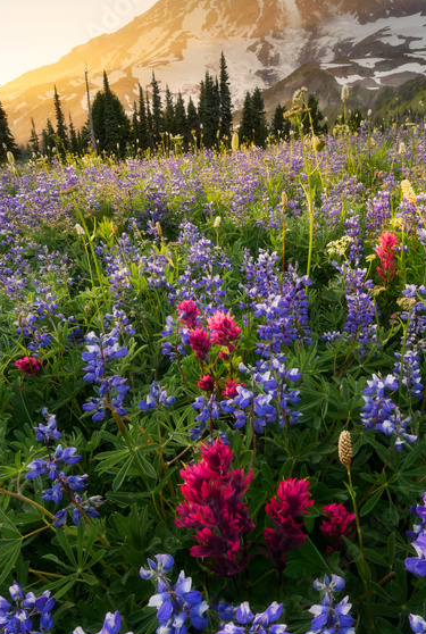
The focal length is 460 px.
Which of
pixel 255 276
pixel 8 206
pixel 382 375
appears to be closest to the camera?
pixel 382 375

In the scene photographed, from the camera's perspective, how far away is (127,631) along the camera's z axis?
1709mm

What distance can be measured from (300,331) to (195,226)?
2.69 metres

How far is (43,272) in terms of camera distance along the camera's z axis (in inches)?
199

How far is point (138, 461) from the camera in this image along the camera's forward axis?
2.18m

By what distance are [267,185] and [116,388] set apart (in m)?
5.61

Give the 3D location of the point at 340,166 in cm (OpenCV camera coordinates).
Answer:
(214, -247, 777)

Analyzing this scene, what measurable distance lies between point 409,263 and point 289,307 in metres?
1.86

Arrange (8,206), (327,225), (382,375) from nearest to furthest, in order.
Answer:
1. (382,375)
2. (327,225)
3. (8,206)

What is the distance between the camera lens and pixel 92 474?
261cm

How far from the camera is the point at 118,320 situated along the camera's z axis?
9.31 feet

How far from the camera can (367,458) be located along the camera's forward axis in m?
2.32

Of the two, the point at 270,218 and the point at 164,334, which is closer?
the point at 164,334

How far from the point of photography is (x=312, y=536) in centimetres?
200

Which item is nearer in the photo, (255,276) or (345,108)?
(255,276)

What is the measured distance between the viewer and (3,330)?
156 inches

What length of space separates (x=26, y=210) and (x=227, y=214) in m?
3.07

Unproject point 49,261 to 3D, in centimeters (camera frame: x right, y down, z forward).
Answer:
(-176, -57, 540)

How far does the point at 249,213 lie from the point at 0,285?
3.16 m

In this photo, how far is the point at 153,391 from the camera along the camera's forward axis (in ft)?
7.83

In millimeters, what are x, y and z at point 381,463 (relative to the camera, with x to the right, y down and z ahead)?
(930, 808, 2409)

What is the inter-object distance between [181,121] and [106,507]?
7201 cm

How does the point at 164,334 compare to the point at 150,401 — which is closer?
the point at 150,401
